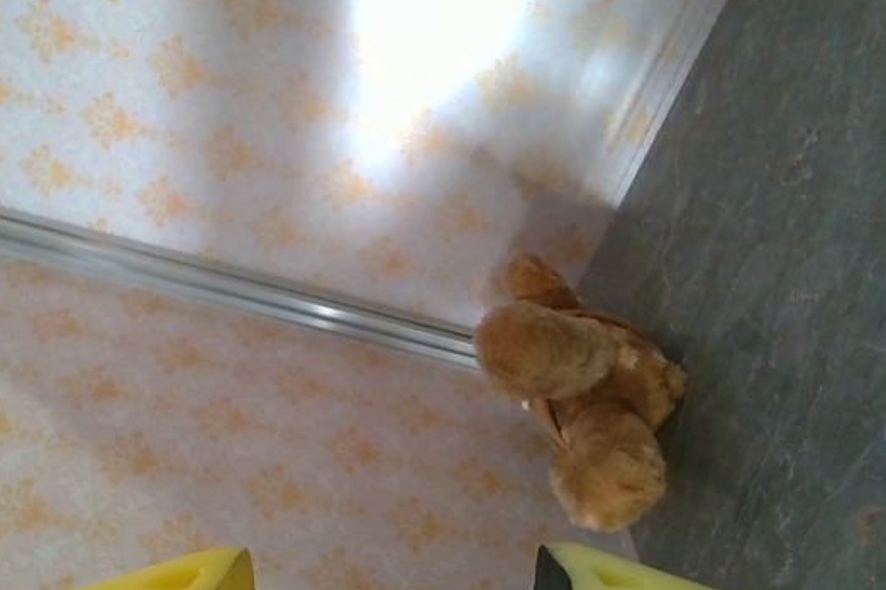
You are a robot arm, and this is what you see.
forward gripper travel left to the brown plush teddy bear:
353mm.
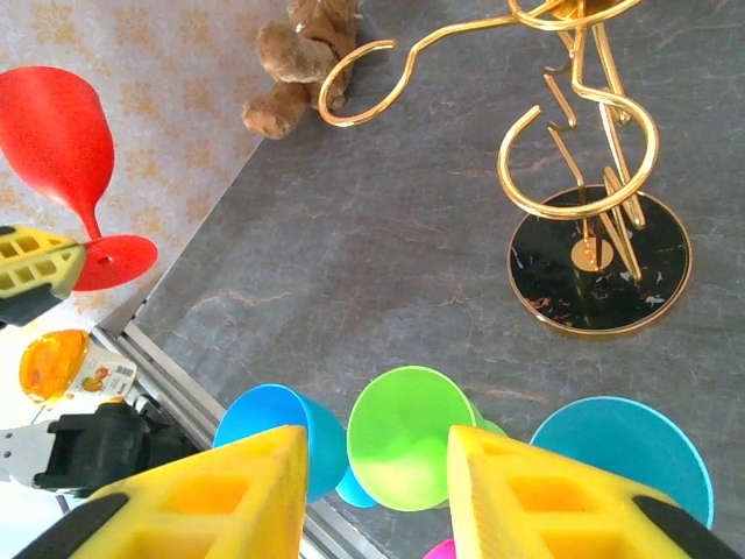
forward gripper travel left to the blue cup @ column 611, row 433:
132mm.
